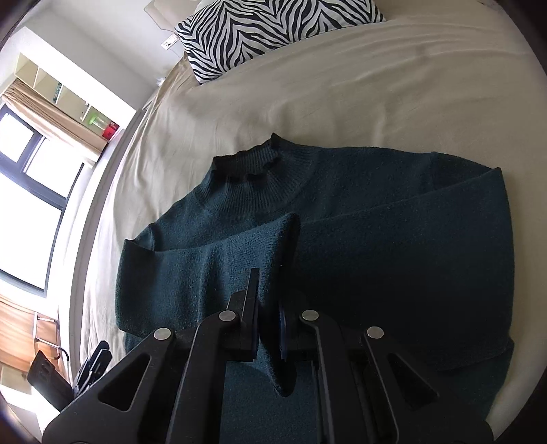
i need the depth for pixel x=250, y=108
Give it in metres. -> The depth is 0.334 metres.
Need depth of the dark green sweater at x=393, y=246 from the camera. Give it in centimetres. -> Its depth is about 14.1 centimetres.
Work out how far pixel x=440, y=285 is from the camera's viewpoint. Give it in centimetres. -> 11.2 centimetres, roughly.
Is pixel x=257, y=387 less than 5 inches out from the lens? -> No
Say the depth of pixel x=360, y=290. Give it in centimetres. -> 14.2 centimetres from the camera.
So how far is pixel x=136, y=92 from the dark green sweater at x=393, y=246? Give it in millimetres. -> Just about 2364 millimetres.
